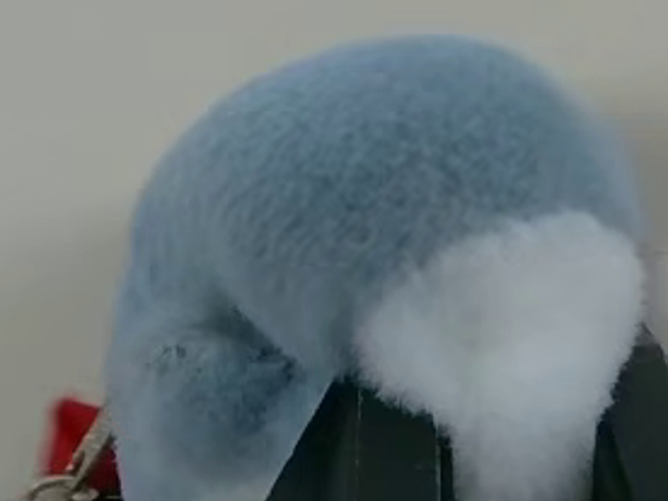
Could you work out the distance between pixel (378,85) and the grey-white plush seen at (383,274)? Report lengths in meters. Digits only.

0.018

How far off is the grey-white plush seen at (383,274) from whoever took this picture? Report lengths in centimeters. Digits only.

7.1

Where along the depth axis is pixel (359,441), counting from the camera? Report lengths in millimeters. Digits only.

66

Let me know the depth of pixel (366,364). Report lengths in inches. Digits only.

2.8

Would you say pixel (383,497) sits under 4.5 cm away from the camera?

no

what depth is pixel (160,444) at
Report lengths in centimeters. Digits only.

9.6

